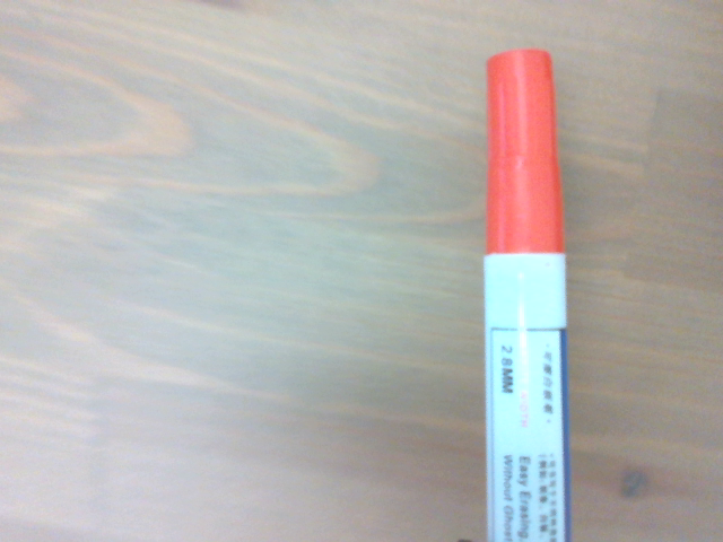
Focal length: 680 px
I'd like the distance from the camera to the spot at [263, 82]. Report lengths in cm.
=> 16.8 centimetres
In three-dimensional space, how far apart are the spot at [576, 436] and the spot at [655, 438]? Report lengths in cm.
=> 2.0 centimetres
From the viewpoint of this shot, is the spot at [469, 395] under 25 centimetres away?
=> yes
